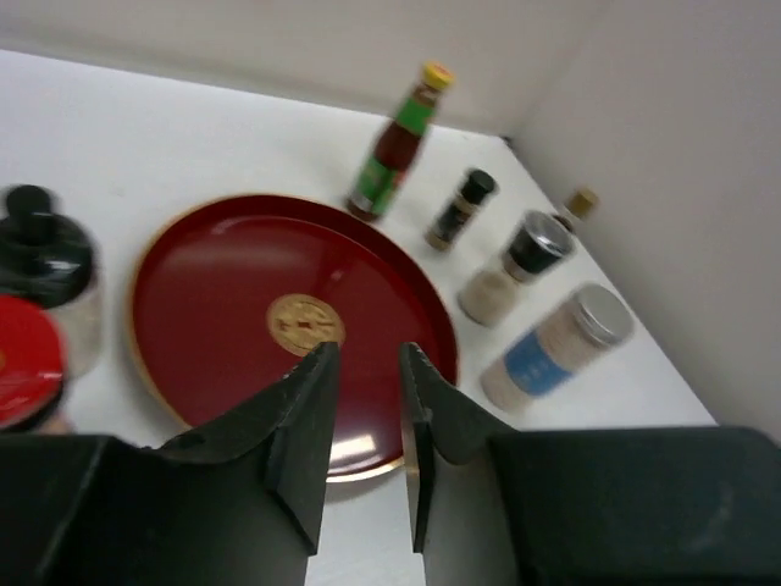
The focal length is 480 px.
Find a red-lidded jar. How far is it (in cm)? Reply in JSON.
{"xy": [31, 344], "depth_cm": 20.5}
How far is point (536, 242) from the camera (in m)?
0.462
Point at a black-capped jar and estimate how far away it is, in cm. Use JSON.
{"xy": [46, 250], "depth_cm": 25.3}
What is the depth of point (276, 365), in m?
0.402
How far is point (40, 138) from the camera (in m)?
0.447
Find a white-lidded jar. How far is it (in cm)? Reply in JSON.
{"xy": [592, 322], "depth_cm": 38.8}
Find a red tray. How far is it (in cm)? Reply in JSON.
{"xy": [253, 280], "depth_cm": 44.6}
